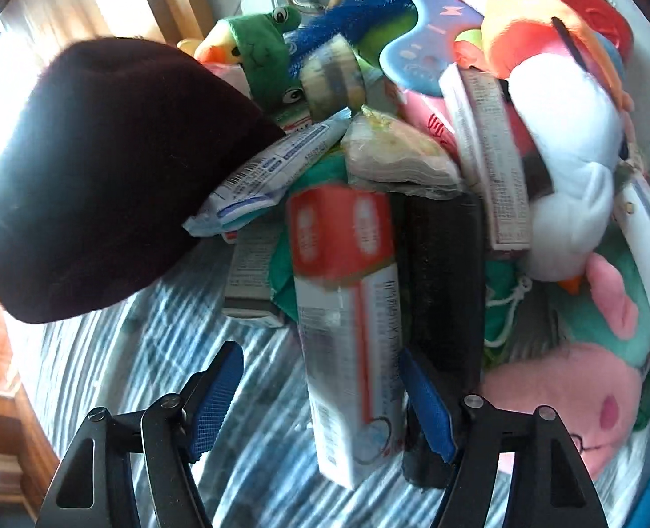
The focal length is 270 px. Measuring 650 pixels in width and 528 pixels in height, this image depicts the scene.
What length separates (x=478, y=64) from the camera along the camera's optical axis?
0.123m

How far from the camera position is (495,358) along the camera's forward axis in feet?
0.384

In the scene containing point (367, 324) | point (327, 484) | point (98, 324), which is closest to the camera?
point (367, 324)

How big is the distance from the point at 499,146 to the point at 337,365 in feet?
0.413

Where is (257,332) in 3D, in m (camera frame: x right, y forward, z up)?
(-0.044, 0.173, -0.045)

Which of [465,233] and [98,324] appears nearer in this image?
[465,233]

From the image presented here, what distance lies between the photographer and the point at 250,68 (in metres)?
0.203

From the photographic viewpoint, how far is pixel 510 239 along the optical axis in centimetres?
10.9

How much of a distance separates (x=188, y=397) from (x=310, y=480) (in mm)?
114

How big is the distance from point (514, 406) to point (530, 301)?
6.6cm

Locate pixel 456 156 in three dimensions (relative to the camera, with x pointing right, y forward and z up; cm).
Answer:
(7.0, 12.6, 5.8)

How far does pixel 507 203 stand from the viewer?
108mm

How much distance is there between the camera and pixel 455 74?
4.17 inches

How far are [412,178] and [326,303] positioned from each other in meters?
0.059

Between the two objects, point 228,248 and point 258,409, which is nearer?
point 258,409

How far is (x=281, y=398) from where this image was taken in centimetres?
15.4

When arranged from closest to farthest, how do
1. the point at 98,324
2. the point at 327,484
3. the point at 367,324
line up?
the point at 367,324
the point at 327,484
the point at 98,324

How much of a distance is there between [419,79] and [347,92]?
5.9 cm

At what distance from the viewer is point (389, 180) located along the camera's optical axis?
10.5cm

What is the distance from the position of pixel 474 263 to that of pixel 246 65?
250 mm

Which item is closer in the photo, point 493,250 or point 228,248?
point 493,250

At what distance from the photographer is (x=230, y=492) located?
0.126 m

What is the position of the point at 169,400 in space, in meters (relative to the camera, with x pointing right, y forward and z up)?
(-0.047, 0.066, -0.041)
